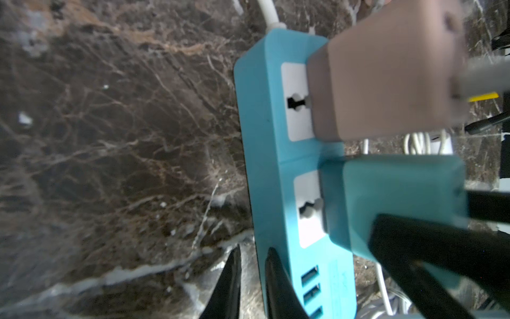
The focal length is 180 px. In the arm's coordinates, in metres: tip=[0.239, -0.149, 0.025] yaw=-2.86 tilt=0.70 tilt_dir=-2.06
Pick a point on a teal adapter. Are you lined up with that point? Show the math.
Teal adapter: at (400, 199)
Going straight down, the gripper lands at: (240, 245)
Gap right in the picture ≈ 0.027 m
Gap up in the picture ≈ 0.035 m
Picture right, in the arm's axes = (cos(yaw), sin(yaw)) = (cos(-2.86), sin(-2.86)) = (-0.961, -0.278)
Picture up, in the arm's axes = (-sin(yaw), cos(yaw)) = (0.278, -0.961)
Move = gap right × picture right + gap up × picture up = 0.027 × (-0.961, -0.278) + 0.035 × (0.278, -0.961) = (-0.016, -0.041) m
Goal = tip + move = (0.239, -0.149) + (-0.016, -0.041) = (0.223, -0.190) m
Length of the move = √((-0.016)² + (-0.041)²) = 0.044 m
Lined up (within 0.02 m)? 0.044 ≥ 0.02, so no
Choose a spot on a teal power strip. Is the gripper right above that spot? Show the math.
Teal power strip: at (262, 165)
Going straight down, the gripper lands at: (240, 245)
Gap right in the picture ≈ 0.002 m
Gap up in the picture ≈ 0.045 m
Picture right, in the arm's axes = (cos(yaw), sin(yaw)) = (cos(-2.86), sin(-2.86)) = (-0.961, -0.278)
Picture up, in the arm's axes = (-sin(yaw), cos(yaw)) = (0.278, -0.961)
Move = gap right × picture right + gap up × picture up = 0.002 × (-0.961, -0.278) + 0.045 × (0.278, -0.961) = (0.011, -0.044) m
Goal = tip + move = (0.239, -0.149) + (0.011, -0.044) = (0.250, -0.193) m
Length of the move = √(0.011² + (-0.044)²) = 0.045 m
Lined up (within 0.02 m)? 0.045 ≥ 0.02, so no
